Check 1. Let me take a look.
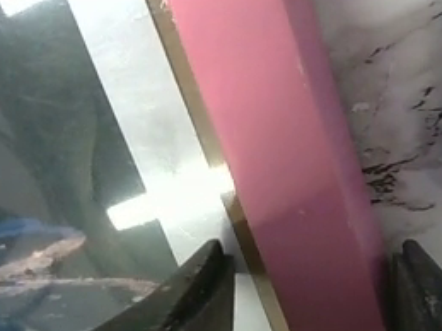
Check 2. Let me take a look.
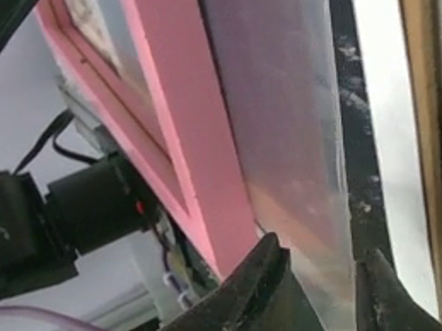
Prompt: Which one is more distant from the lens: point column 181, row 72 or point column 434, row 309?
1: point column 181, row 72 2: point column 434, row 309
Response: 1

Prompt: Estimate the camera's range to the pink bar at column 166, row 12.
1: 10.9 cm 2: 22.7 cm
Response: 2

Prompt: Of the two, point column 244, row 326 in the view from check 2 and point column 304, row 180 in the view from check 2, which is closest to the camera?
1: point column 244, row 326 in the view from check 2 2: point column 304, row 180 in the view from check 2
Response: 1

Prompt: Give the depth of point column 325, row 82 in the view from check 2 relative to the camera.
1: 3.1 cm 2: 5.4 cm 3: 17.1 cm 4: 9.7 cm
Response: 3

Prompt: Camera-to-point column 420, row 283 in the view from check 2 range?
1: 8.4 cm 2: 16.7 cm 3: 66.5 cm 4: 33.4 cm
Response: 2

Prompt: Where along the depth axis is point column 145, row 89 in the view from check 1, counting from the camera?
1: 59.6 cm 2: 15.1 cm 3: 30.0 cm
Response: 2

